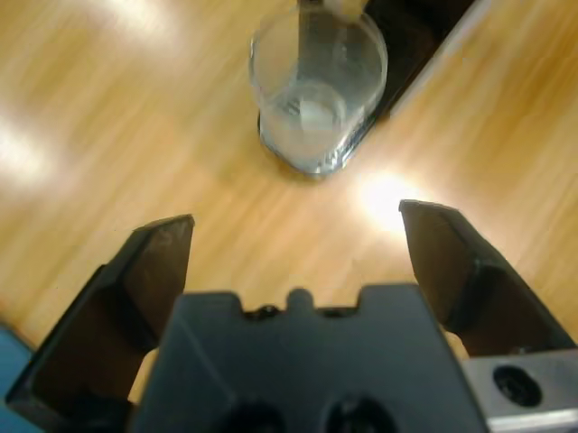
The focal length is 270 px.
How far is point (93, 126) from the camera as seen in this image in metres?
0.241

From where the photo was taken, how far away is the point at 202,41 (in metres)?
0.247

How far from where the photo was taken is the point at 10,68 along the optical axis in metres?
0.239

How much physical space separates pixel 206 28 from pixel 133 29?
6.8 cm

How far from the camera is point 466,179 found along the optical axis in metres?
0.251

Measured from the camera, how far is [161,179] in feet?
0.793

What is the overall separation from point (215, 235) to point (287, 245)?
2.59 inches

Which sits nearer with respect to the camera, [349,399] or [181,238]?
[349,399]

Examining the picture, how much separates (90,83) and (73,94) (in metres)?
0.019

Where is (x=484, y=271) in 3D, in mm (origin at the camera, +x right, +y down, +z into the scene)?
(51, 10, 72)

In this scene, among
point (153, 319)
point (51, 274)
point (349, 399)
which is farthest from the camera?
point (51, 274)

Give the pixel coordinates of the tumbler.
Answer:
(316, 86)

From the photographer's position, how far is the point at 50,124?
0.239m

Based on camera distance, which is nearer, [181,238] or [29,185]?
[181,238]

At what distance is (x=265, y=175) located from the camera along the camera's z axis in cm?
24.5

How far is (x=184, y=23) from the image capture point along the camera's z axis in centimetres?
24.7

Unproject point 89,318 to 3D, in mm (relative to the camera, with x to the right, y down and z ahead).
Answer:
(-51, 21, 66)

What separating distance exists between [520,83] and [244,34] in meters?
0.271
